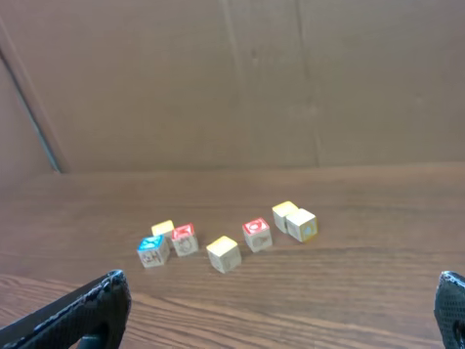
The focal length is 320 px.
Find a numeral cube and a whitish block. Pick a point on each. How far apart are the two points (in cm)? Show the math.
Numeral cube: pixel (184, 238), depth ≈ 43.9 cm
Whitish block: pixel (153, 249), depth ≈ 42.7 cm
Difference in the image plane ≈ 4.0 cm
Depth difference = 43.9 − 42.7 = 1.2 cm
Total distance = √(difference in the image plane² + depth difference²) = √(4.0² + 1.2²) = 4.2 cm
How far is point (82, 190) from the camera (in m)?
0.773
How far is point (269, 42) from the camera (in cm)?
58.7
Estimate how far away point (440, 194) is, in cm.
47.8
